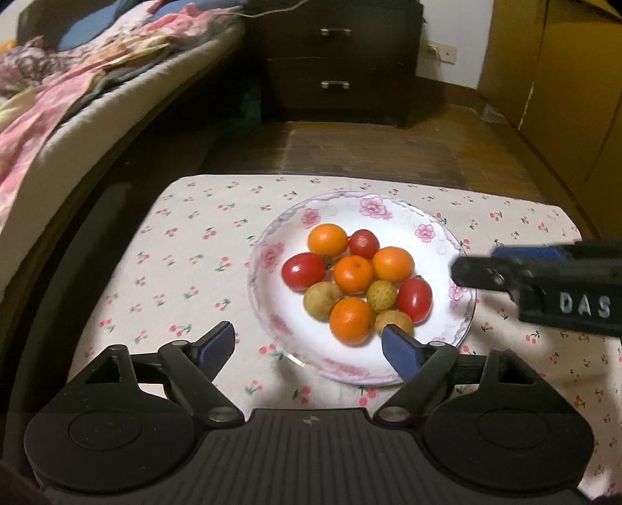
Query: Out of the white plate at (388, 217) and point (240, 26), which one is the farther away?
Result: Point (240, 26), it's more distant.
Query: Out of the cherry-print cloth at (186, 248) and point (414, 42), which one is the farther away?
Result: Point (414, 42), it's more distant.
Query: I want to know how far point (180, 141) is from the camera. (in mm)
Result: It's 458 millimeters away.
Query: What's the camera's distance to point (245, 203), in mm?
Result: About 324 millimeters from the camera.
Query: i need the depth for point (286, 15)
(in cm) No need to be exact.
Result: Somewhere near 67 centimeters.
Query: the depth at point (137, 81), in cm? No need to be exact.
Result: Approximately 30 centimeters.
